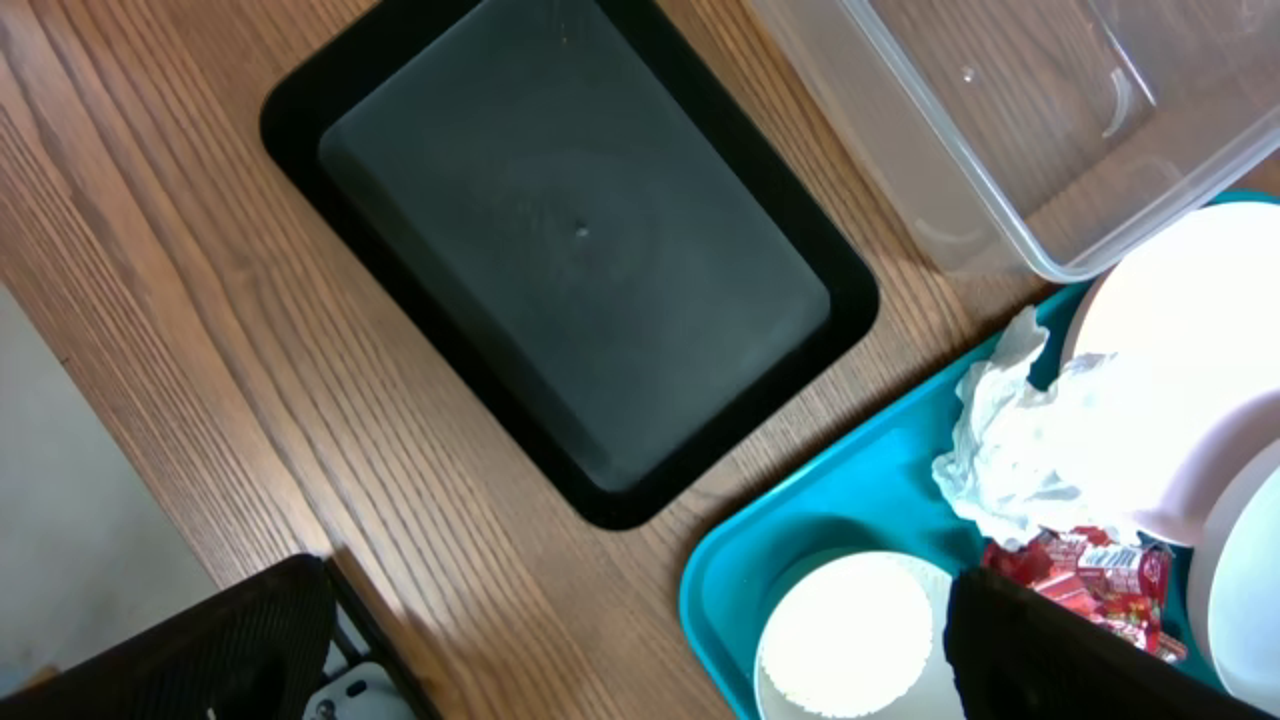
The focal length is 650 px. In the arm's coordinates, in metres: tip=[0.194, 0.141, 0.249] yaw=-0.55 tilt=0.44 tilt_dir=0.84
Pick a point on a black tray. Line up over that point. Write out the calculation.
Black tray: at (621, 477)
Where the gripper would land: (601, 415)
Gap right in the image ≈ 0.010 m
Gap up in the image ≈ -0.034 m
Image right, in the arm's axes = (cos(yaw), sin(yaw)) = (cos(-0.55), sin(-0.55)) = (0.853, -0.523)
Image up, in the arm's axes = (-sin(yaw), cos(yaw)) = (0.523, 0.853)
Move = gap right × image right + gap up × image up = 0.010 × (0.853, -0.523) + (-0.034) × (0.523, 0.853) = (-0.009, -0.034) m
Target = tip + move = (0.194, 0.141) + (-0.009, -0.034) = (0.185, 0.107) m
Length of the move = √((-0.009)² + (-0.034)²) = 0.035 m
Lined up before the move (within 0.02 m)? 0.035 ≥ 0.02, so no
